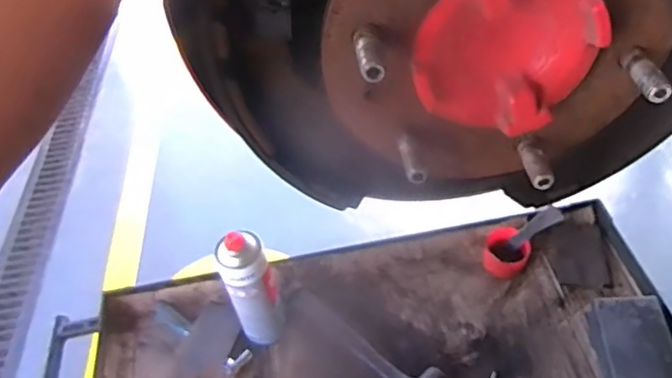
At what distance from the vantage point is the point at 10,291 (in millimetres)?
2209

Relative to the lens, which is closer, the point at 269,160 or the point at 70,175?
the point at 269,160

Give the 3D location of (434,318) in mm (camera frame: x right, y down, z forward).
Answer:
(145, 191, 903)

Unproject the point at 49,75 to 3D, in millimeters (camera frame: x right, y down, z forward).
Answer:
(-110, -44, 235)

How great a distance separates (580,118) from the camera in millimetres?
338

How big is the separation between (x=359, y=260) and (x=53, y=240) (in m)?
1.705

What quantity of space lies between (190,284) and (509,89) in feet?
2.581

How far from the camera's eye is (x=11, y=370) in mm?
1961

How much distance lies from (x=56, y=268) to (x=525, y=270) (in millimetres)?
1849

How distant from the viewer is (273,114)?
1.142 feet

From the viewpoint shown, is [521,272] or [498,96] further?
[521,272]

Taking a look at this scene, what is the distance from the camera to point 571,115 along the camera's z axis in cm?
33.6

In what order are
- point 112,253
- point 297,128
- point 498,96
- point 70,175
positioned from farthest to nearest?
1. point 70,175
2. point 112,253
3. point 297,128
4. point 498,96

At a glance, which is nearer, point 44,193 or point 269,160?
point 269,160

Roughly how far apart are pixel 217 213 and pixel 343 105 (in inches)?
85.93

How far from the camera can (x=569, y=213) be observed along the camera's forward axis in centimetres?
99.7

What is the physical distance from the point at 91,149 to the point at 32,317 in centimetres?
86.3

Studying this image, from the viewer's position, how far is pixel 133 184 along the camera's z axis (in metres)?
2.492

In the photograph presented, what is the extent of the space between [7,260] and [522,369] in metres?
2.061

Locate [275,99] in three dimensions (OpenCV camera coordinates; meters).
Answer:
(-0.034, -0.050, 0.344)

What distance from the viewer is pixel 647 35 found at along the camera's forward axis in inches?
11.99

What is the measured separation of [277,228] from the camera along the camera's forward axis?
7.979 ft

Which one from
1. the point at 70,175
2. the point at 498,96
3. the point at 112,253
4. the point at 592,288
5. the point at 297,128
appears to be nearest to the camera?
the point at 498,96
